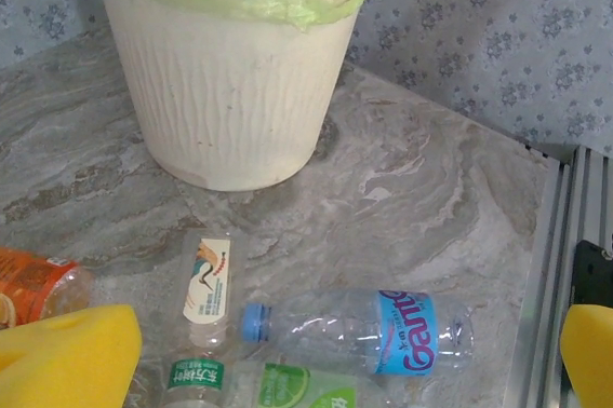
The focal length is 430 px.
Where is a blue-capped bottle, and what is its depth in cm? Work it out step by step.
Pixel: (380, 331)
Edges: (242, 324), (471, 337)
Span in the image = sqrt((471 - 242)^2 + (337 - 324)^2) = 229 px
Physical span ≈ 19.3 cm
Distance from the camera = focal length * physical span / span in the image = 430 * 19.3 / 229 = 36.2 cm
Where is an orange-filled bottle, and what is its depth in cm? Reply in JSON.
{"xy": [34, 288], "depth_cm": 31.5}
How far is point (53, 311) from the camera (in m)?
0.326
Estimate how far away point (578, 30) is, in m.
0.599
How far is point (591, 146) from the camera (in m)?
0.691
